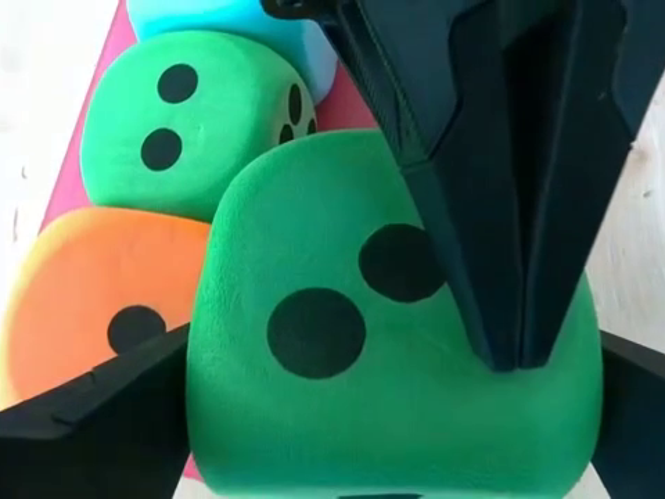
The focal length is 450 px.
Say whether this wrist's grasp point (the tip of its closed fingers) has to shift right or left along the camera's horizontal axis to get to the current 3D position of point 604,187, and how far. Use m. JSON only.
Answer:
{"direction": "right", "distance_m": 0.024}

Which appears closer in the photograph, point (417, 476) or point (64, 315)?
point (417, 476)

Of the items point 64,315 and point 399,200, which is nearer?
point 399,200

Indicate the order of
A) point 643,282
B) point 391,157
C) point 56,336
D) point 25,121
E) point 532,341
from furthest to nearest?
point 25,121
point 643,282
point 56,336
point 391,157
point 532,341

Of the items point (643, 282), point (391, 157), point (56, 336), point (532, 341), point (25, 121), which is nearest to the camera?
point (532, 341)

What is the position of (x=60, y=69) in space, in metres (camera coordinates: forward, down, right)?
(0.294, -0.117, -0.177)

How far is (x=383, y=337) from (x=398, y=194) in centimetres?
2.7

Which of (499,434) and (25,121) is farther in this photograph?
(25,121)

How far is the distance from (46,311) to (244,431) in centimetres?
7.5

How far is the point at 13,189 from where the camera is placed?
0.913 ft

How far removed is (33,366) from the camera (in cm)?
11.6

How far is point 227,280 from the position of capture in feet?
0.262

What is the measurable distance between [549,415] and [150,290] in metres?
0.093

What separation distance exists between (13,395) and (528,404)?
0.398ft

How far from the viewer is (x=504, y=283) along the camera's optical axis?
6.3cm

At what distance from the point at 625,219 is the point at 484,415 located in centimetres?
18.4

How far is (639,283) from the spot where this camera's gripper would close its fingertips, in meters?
0.156

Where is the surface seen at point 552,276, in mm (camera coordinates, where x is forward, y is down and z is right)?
(63, 4, 31)

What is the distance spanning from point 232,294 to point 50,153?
0.263 metres

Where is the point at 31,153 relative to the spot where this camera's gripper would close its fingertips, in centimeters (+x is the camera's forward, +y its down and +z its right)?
(17.3, -8.0, -20.0)

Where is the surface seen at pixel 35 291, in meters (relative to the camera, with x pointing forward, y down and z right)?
(0.117, 0.011, -0.077)

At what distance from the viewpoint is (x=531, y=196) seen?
0.061 m

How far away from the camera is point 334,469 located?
7.0 cm

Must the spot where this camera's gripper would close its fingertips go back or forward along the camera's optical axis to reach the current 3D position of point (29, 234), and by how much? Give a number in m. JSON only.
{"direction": "forward", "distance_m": 0.159}

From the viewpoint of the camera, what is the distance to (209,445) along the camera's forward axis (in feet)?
0.246

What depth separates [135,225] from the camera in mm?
118

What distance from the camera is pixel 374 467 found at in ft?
0.225
